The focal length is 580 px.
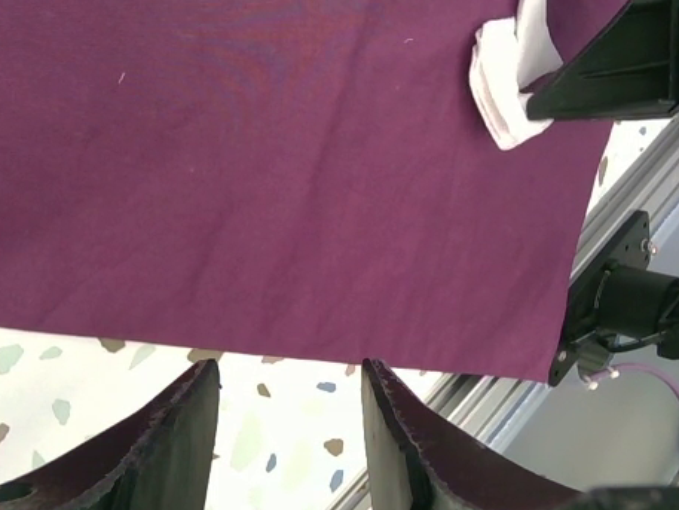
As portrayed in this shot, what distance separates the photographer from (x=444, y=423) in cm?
10.0

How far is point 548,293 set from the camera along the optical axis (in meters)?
0.49

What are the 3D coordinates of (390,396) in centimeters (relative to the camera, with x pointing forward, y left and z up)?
(11.2, -1.0, -2.7)

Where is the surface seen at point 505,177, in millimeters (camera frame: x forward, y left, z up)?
(410, -116, 54)

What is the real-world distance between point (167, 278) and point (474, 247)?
0.23 meters

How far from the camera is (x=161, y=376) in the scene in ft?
0.85

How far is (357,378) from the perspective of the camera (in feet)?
1.16

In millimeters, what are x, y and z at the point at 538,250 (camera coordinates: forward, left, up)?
(464, -158, 3)

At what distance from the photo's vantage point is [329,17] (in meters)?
0.28

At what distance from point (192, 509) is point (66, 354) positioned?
146 mm

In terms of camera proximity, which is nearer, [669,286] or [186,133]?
[186,133]

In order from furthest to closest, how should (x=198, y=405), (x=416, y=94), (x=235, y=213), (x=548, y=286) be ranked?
(x=548, y=286), (x=416, y=94), (x=235, y=213), (x=198, y=405)

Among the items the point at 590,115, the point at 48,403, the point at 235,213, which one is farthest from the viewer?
the point at 590,115

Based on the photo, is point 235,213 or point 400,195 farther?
point 400,195

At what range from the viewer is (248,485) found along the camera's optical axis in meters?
0.31

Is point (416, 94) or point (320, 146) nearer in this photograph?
point (320, 146)

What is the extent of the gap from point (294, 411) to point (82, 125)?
0.19 metres

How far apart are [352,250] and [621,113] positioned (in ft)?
0.61

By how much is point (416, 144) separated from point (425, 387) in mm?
169

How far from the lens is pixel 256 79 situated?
258 mm

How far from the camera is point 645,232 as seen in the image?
1.921 ft

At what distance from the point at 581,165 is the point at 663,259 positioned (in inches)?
9.80

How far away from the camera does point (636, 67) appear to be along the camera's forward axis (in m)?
0.34
